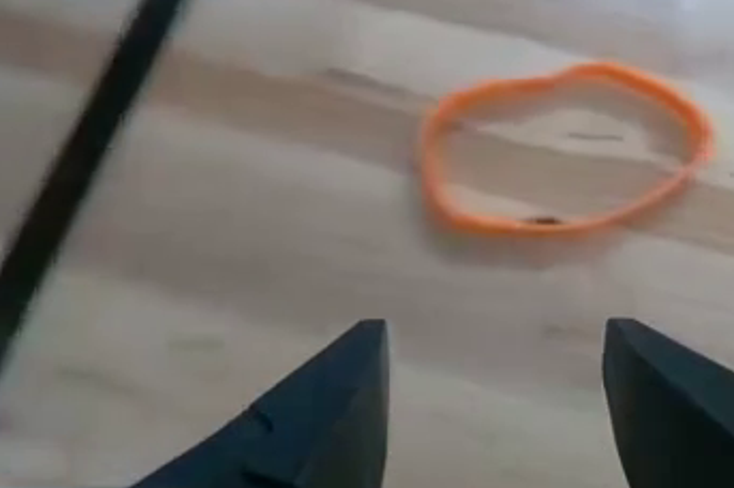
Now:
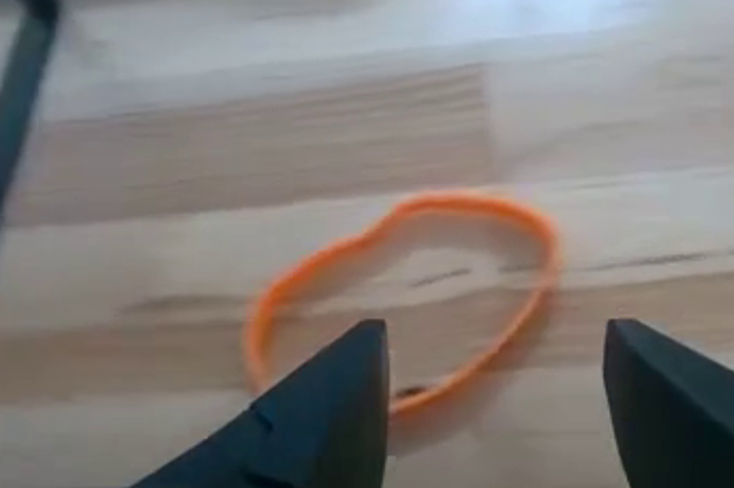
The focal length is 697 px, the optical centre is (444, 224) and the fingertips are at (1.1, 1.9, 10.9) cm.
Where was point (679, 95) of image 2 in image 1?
out of view
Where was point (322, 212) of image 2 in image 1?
[506, 46]
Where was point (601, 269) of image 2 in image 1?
out of view
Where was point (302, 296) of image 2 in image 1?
[473, 112]
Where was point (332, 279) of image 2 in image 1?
[502, 107]
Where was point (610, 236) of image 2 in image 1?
out of view
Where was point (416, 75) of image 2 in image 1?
out of view
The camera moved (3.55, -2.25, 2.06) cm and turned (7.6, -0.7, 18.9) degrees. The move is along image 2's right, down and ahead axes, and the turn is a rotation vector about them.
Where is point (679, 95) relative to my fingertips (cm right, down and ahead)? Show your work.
Match in image 1: out of view, so can't triangulate
Depth ≈ 16.8 cm
Right of the camera = (x - centre x) × depth / focal length = (679 - 444) × 16.8 / 697 = 5.7 cm
Down from the camera = (y - centre y) × depth / focal length = (95 - 224) × 16.8 / 697 = -3.1 cm
Offset = (right, down, depth) - fingertips = (5.7, -3.1, 16.8) - (1.1, 1.9, 10.9) = (4.6, -5.0, 5.9) cm
Is that point where the fingertips would close? no
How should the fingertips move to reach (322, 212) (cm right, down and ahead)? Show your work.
Match in image 1: (506, 46)
Lens distortion: small
Corrected for the turn = (506, 46) rotated by (-7.6, 0.7, -18.9) degrees = (468, 129)
Shift in x = 468 - 322 = 146 px
Pixels from centre = 468 - 444 = 24 px
Depth = (focal length × move right - pixels from centre × move ahead) / shift = (697 × 3.55 - 24 × 2.06) / 146 = (2474.35 - 49.44) / 146 = 2424.91 / 146 = 16.6 cm
Right of the camera = (x - centre x) × depth / focal length = (322 - 444) × 16.6 / 697 = -2.9 cm
Down from the camera = (y - centre y) × depth / focal length = (212 - 224) × 16.6 / 697 = -0.3 cm
Offset = (right, down, depth) - fingertips = (-2.9, -0.3, 16.6) - (1.1, 1.9, 10.9) = (-4.0, -2.2, 5.7) cm
Is that point where the fingertips would close? no
